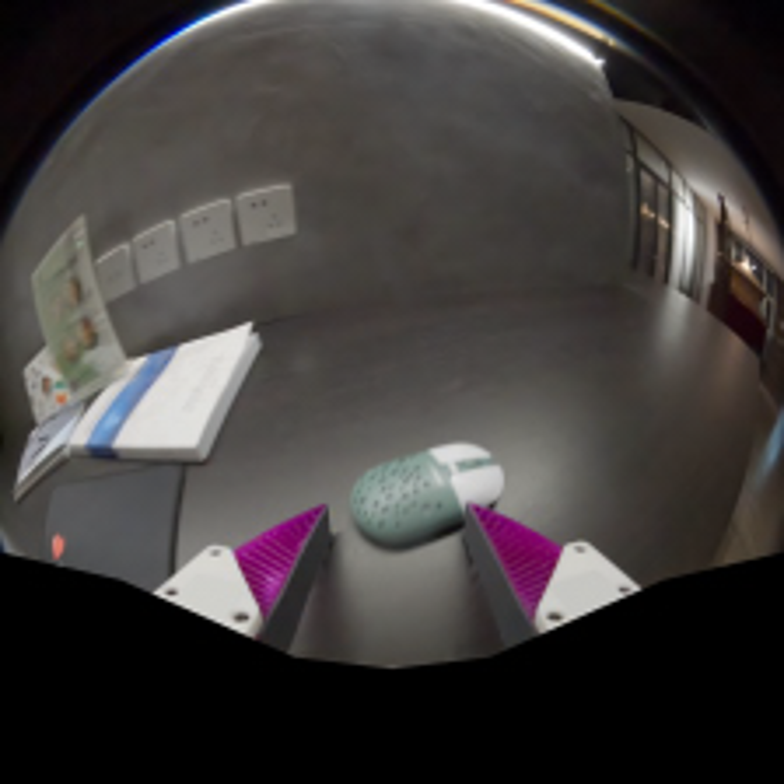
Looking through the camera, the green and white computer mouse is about 186 mm away.
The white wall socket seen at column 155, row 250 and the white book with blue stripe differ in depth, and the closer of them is the white book with blue stripe.
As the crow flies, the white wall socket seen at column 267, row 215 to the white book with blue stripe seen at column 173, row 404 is 311 mm.
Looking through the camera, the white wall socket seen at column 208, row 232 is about 366 mm away.
